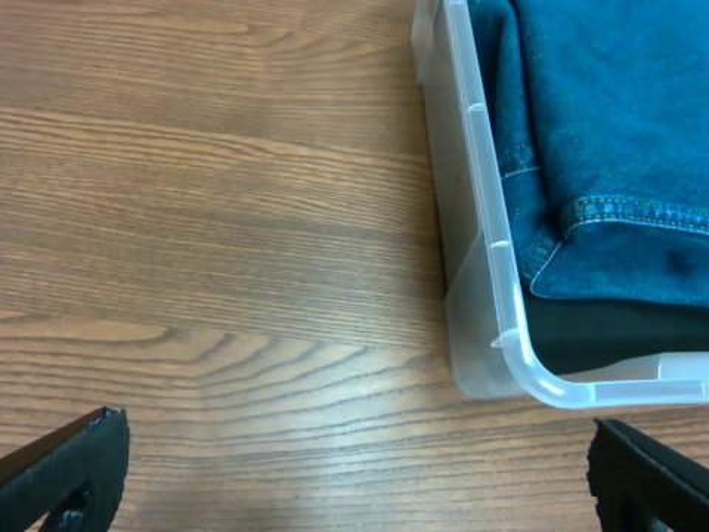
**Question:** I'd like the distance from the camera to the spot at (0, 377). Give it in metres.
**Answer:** Approx. 0.299 m

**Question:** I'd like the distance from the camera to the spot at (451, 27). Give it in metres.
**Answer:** Approx. 0.283 m

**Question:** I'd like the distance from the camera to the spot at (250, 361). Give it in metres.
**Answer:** Approx. 0.322 m

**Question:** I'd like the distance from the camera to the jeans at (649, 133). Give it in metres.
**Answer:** Approx. 0.255 m

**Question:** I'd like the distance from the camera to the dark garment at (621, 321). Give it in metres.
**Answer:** Approx. 0.269 m

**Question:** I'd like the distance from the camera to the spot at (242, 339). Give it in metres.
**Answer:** Approx. 0.327 m

